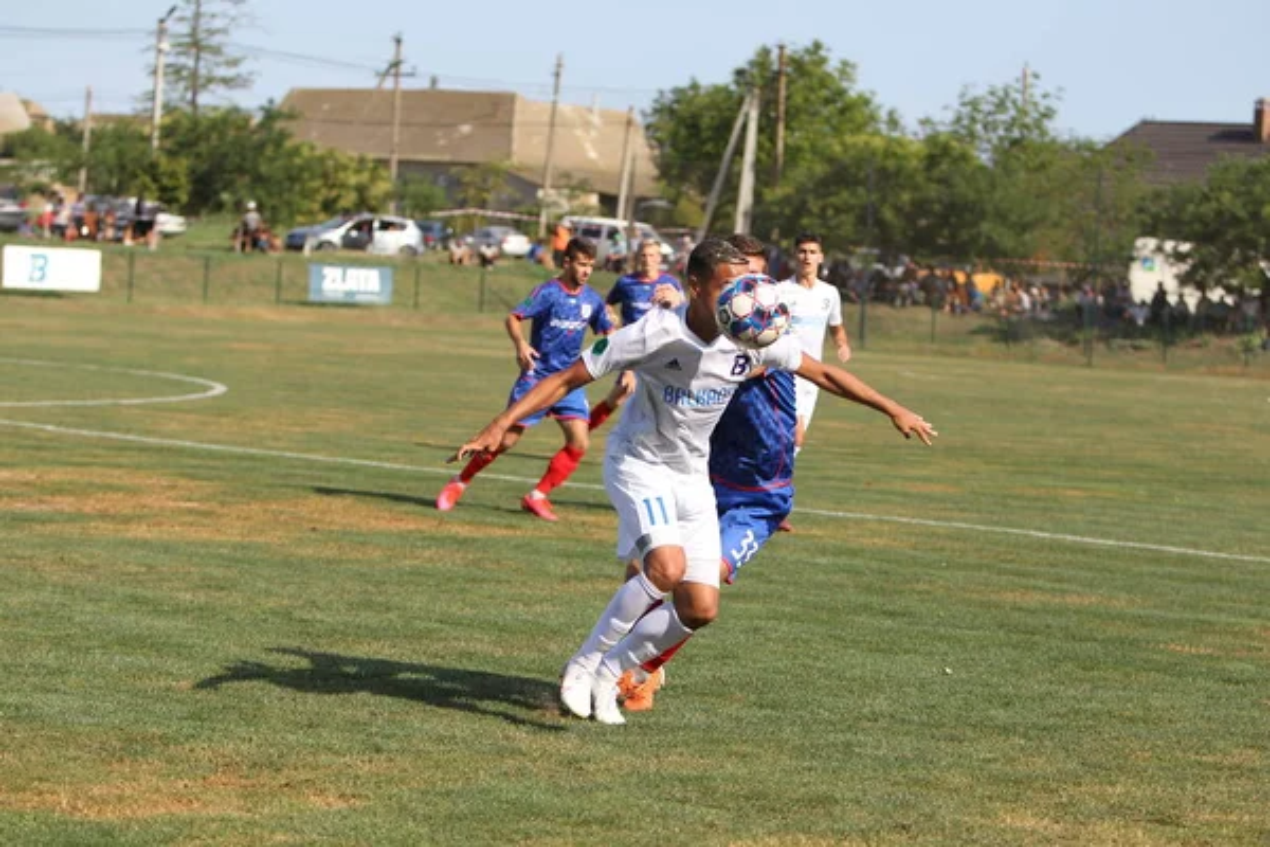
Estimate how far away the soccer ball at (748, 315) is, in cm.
769.9
